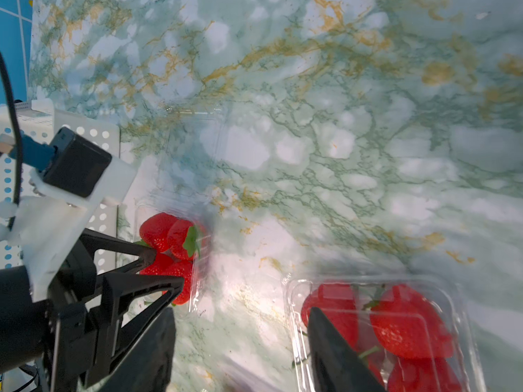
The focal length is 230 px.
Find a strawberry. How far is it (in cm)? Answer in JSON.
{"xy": [410, 329], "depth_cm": 13.7}
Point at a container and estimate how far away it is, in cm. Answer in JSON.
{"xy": [459, 386], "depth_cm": 13.5}
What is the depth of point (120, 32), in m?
0.323
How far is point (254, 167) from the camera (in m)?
0.220
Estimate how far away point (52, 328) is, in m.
0.139
